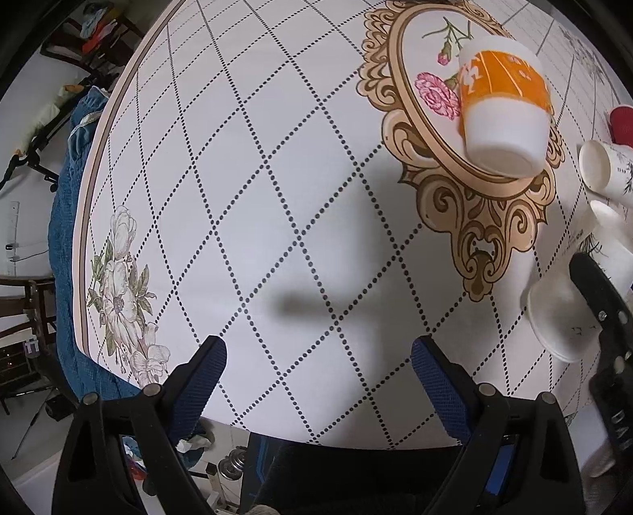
1. I need the actual distance from the spot at pixel (283,317) to the spot at pixel (213,227), not the on-screen one. Use cm.
13.8 centimetres
2. Checking: how far is the spot at pixel (257,282) from the spot at pixel (163,136), in cm?
27.6 centimetres
3. Calculate the distance from the spot at pixel (271,72) to the spot at pixel (236,130). Use cm.
10.3 centimetres
4. Find the distance between the spot at pixel (283,59) and the camera. Use cm.
27.1 centimetres
